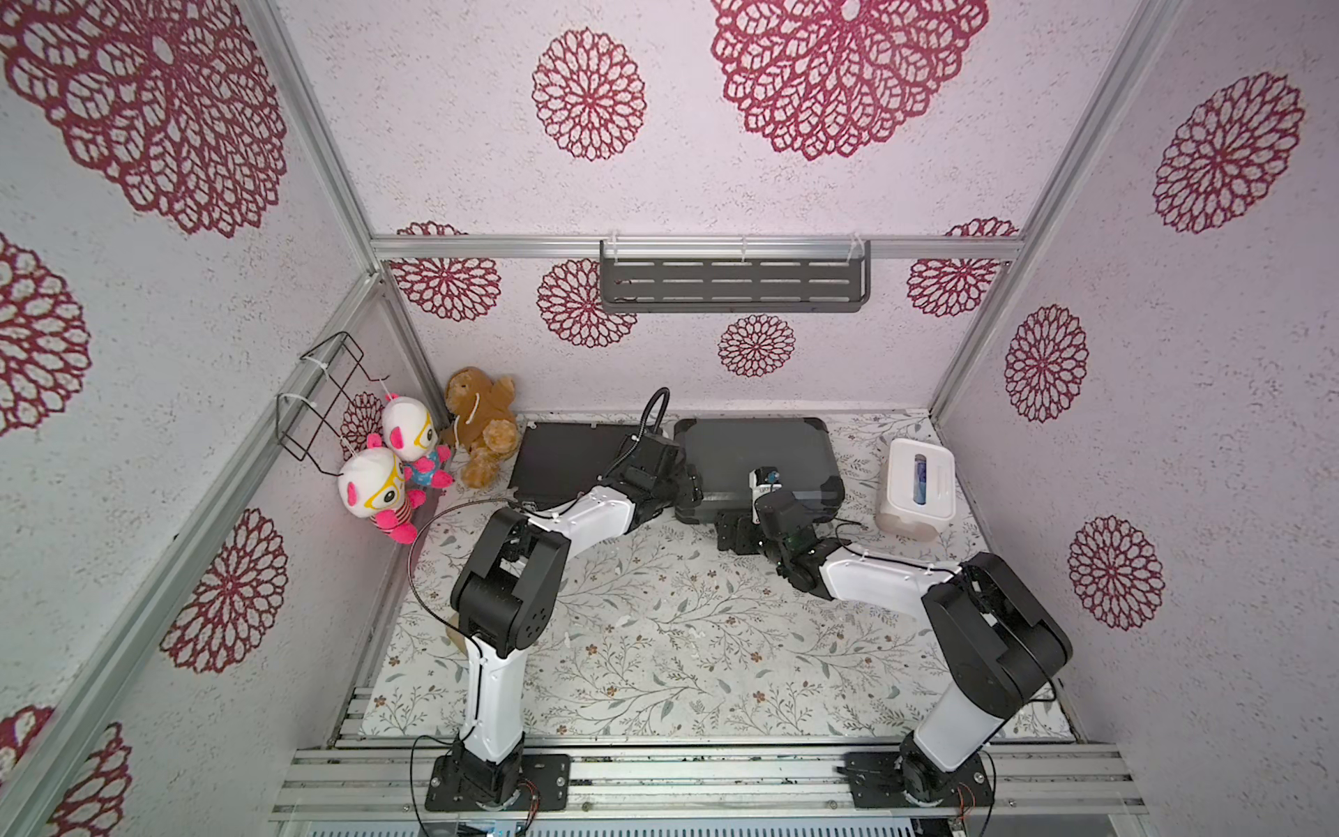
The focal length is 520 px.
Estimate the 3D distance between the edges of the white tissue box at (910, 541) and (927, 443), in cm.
20.6
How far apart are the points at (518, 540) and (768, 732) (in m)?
0.514
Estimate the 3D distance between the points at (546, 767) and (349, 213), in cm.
95.0
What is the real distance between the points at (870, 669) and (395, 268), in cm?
112.3
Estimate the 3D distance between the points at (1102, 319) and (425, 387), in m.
1.281
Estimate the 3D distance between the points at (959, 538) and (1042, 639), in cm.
58.6
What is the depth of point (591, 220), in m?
0.927
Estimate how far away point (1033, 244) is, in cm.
92.8
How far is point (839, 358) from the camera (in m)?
1.174
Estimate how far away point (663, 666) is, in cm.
86.6
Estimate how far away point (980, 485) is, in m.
1.124
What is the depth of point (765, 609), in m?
0.932
